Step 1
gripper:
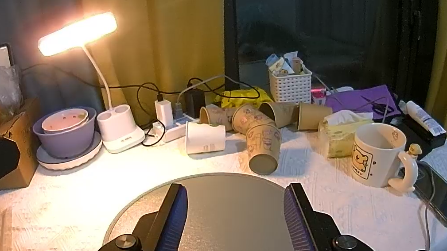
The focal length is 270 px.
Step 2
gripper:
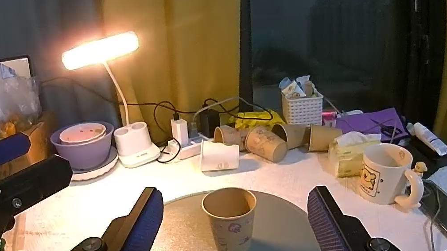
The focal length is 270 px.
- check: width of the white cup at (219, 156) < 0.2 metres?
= yes
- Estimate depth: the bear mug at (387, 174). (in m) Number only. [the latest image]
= 0.413
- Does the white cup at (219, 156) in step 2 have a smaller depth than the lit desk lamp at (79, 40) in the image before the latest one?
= no
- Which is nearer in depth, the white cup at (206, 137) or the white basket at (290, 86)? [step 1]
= white cup
